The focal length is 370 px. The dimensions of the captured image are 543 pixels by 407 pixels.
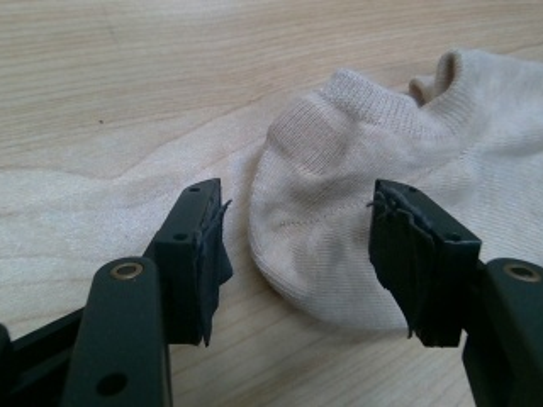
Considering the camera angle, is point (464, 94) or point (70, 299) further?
point (464, 94)

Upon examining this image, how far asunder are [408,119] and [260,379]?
8.9 centimetres

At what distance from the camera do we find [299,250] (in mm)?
99

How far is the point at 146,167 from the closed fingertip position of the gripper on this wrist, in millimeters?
48

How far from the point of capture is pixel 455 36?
17.0 cm

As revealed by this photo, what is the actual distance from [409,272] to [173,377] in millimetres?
68

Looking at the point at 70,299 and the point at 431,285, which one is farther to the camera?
the point at 70,299

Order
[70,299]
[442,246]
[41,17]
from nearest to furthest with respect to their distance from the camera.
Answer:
[442,246]
[70,299]
[41,17]

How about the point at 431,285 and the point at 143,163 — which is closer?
the point at 431,285

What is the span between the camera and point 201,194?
0.09m

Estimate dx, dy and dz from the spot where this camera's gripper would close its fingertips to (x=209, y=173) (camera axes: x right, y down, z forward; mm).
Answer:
(-27, -12, 7)

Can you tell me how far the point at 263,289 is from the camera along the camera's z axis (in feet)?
0.36

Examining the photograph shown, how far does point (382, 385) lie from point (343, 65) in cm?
11.6

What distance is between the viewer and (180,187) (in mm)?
115

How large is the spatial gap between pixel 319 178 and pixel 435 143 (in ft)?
0.13

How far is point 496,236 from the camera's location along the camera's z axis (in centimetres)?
12.2

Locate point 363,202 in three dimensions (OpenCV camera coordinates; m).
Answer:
(0.026, 0.000, 0.105)

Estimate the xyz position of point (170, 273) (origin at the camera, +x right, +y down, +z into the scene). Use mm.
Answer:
(-19, 14, 70)

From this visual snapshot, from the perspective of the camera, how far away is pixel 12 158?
104 millimetres

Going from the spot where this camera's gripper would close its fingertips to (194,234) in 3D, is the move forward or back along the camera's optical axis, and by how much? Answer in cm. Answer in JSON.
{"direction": "back", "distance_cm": 4.1}

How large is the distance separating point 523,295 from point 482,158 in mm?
76

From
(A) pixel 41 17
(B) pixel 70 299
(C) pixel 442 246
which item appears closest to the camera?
(C) pixel 442 246

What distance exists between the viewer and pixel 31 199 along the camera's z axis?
4.04 inches

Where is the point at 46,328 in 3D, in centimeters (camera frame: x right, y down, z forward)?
(-4.0, 2.2, 6.4)

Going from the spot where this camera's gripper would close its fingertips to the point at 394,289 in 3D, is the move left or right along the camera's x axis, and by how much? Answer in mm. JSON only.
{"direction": "right", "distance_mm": 22}

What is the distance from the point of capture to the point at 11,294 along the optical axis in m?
0.10
